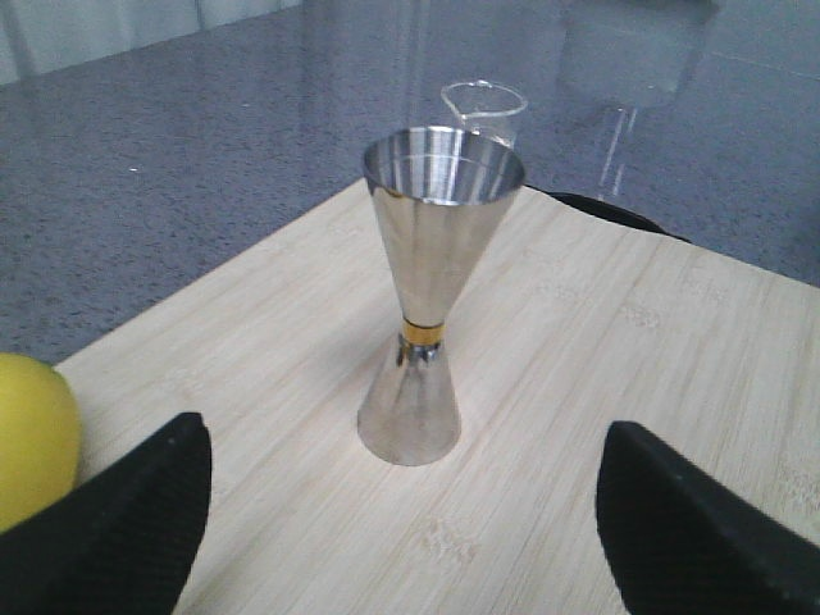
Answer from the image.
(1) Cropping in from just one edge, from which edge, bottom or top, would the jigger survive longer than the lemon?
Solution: bottom
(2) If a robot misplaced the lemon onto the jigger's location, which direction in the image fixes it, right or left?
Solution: left
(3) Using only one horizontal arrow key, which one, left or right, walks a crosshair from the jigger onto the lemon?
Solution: left
